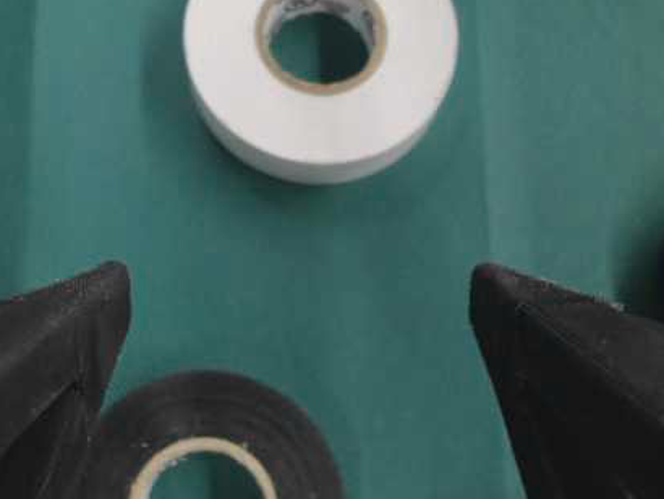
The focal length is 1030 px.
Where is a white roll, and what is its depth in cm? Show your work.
Pixel: (298, 130)
Endpoints: (185, 47), (455, 47)
Span in pixels = 455 - 185 = 270 px
True span ≈ 7.4 cm
Distance from the camera = focal length × true span / span in pixels = 1030 × 7.4 / 270 = 28.2 cm
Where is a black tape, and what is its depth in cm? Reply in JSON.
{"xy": [222, 405], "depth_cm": 25.9}
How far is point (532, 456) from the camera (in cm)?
13.9
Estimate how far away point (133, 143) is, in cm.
29.3
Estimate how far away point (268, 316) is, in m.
0.282
